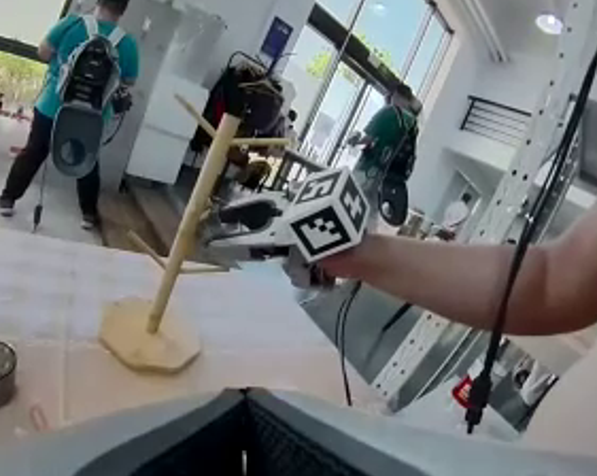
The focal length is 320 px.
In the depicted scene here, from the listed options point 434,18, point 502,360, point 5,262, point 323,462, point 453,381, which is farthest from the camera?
point 434,18

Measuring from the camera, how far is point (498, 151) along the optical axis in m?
5.084

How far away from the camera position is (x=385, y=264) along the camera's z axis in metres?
0.391

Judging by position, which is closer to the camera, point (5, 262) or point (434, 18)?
point (5, 262)

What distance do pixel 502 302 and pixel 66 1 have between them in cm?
364.0

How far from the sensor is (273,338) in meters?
0.607

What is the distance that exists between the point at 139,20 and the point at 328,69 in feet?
8.864

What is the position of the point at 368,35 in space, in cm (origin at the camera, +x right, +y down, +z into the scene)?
(109.3, -295.9, 425.8)

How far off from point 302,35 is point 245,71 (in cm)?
125.8

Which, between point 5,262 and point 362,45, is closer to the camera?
point 5,262

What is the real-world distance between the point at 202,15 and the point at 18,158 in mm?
2036

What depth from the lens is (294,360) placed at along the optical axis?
0.574 m

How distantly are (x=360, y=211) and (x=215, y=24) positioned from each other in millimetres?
3108

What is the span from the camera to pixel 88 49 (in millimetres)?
1435

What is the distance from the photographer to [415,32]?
4.756 m

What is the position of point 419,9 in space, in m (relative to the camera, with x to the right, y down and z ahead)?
(2.105, -3.751, 4.591)

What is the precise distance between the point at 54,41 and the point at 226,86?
1.771 metres

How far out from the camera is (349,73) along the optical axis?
172.98 inches

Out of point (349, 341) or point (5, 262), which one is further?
point (349, 341)

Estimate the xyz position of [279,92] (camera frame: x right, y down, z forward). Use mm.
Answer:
(-180, -1568, 3268)

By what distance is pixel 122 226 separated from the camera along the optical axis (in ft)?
7.153

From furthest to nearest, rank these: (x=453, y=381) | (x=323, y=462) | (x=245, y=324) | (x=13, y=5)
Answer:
1. (x=13, y=5)
2. (x=453, y=381)
3. (x=245, y=324)
4. (x=323, y=462)

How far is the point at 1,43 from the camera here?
75.75 inches
